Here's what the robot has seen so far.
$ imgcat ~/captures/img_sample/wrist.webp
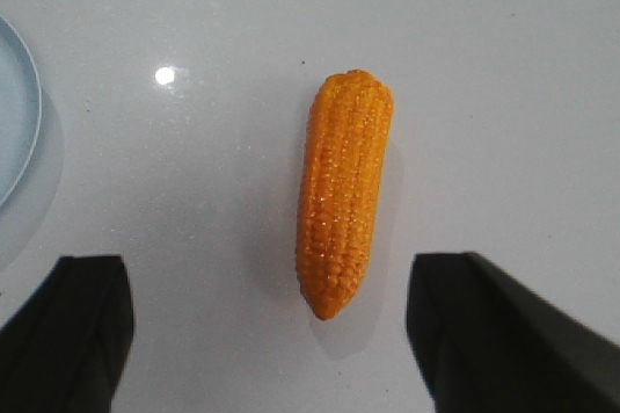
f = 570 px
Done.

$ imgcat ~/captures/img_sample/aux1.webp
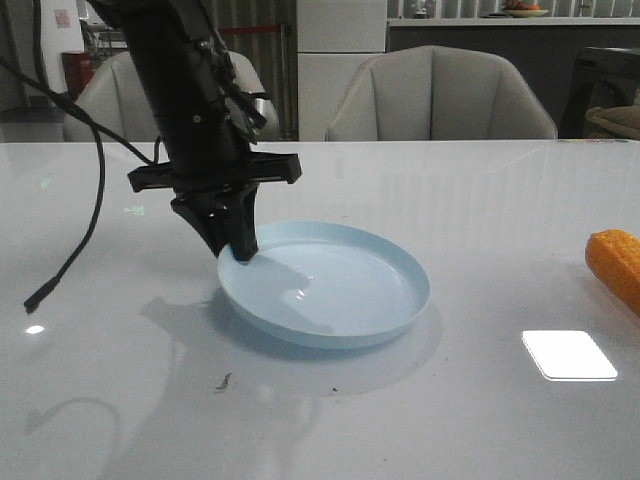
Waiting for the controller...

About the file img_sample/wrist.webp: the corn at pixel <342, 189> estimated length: 136 millimetres
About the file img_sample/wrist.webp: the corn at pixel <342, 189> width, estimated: 41 millimetres
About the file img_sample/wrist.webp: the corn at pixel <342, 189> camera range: 293 millimetres
